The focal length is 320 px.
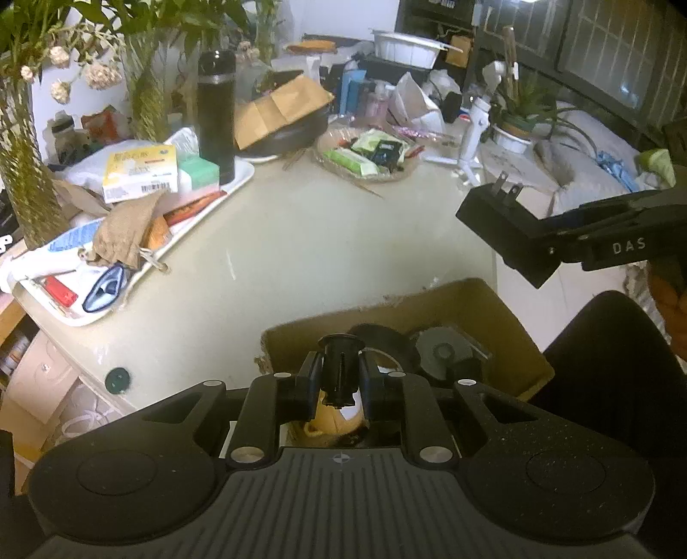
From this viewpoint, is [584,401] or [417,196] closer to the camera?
[584,401]

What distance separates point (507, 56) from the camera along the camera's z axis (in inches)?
17.76

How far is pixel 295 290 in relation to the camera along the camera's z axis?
0.382 meters

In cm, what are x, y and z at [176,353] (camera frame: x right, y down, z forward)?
(-17.1, 7.0, 29.7)

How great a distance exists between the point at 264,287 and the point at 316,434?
19.8cm

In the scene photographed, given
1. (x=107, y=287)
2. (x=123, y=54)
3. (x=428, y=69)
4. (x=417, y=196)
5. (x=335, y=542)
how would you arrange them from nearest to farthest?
(x=335, y=542) < (x=107, y=287) < (x=123, y=54) < (x=417, y=196) < (x=428, y=69)

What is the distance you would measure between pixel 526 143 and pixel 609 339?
5.423ft

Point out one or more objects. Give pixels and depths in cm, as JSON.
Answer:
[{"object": "open cardboard box", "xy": [511, 331], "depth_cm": 28.3}]

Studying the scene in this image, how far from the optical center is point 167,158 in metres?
0.388

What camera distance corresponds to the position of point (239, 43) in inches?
17.17

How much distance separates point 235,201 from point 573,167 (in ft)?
5.143

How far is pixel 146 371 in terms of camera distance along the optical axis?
27.6 cm

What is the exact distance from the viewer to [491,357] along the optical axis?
282 millimetres

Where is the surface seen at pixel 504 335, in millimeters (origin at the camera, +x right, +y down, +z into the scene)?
(167, 50, 291)

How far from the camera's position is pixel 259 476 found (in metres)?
0.053

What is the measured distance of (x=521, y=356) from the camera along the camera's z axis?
27.1 cm

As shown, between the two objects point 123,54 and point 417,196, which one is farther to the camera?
point 417,196

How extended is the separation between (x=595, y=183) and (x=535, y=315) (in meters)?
0.751
